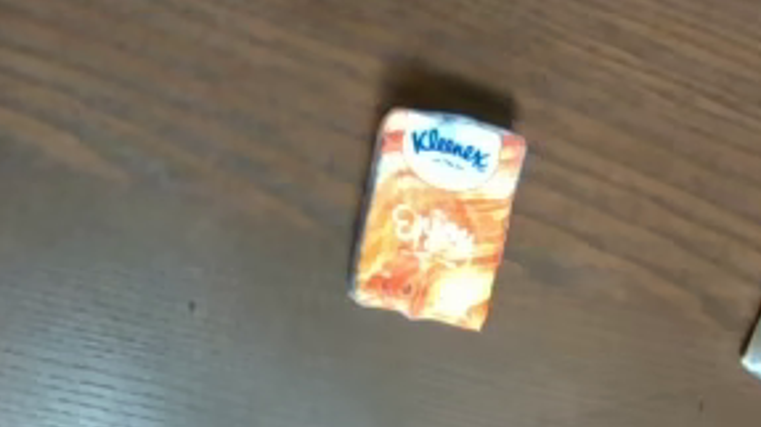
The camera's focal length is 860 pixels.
real length of the orange packet seen at (452,160) - 75mm
the orange packet seen at (452,160) breadth - 53mm
estimated depth of the orange packet seen at (452,160) - 311mm
